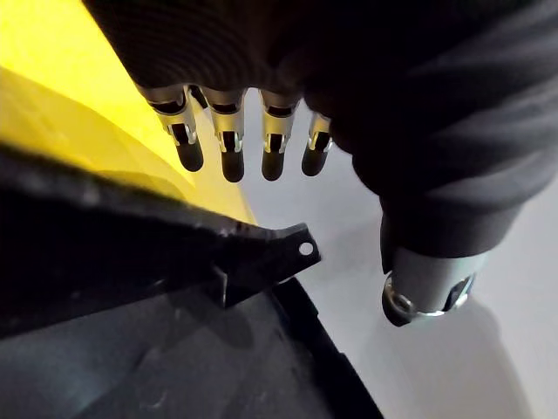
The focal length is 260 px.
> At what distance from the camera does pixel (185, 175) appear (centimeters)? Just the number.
15.9
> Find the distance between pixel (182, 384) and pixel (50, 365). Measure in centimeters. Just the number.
4.1
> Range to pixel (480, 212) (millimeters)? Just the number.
92
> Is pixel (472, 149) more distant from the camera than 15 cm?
No.
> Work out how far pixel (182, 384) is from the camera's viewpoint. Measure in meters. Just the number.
0.068
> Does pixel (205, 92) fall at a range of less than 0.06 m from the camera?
No.
